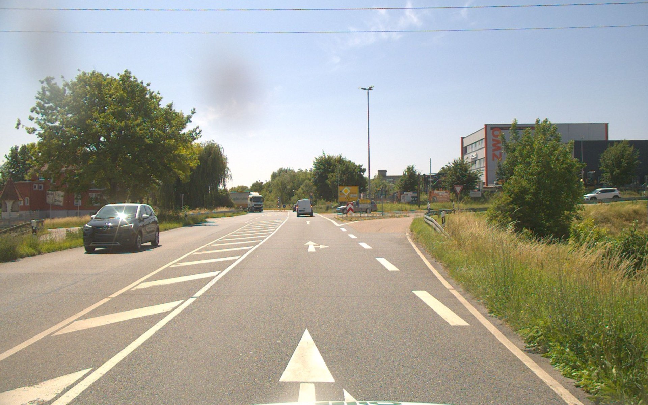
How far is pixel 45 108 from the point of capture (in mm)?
44155

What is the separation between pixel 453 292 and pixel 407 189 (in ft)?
231

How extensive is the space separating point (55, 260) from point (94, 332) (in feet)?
33.3

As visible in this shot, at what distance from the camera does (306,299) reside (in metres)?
8.84

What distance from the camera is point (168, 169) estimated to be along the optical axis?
47.1m

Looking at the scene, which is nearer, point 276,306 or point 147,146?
point 276,306

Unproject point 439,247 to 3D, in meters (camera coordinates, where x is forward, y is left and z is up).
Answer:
(15.23, -3.08, -1.30)

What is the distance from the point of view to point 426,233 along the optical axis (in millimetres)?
21349

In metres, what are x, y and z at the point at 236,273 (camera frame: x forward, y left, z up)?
(12.06, 2.05, -1.57)

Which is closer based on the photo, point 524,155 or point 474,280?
point 474,280

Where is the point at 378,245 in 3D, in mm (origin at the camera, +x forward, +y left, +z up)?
(19014, -1711, -1553)

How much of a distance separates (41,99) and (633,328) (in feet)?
158

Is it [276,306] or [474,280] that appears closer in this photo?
[276,306]

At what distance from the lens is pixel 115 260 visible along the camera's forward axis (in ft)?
49.3

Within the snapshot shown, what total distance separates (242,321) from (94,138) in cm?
3736

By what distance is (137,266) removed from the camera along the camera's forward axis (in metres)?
13.5

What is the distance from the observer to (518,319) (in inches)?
266

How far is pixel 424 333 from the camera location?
6.49 metres

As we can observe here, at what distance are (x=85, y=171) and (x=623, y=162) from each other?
232 feet

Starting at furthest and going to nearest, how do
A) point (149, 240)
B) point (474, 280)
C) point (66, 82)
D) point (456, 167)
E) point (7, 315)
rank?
point (456, 167) > point (66, 82) > point (149, 240) > point (474, 280) > point (7, 315)

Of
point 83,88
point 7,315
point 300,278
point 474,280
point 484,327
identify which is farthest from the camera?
point 83,88

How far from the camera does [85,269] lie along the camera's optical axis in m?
12.9

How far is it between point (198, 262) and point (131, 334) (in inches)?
310
